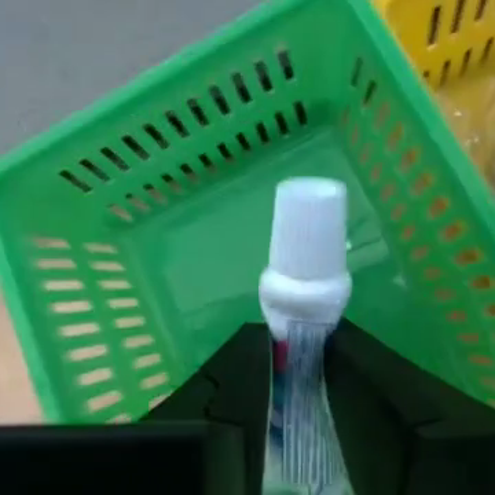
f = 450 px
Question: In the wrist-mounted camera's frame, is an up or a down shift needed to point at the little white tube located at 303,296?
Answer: up

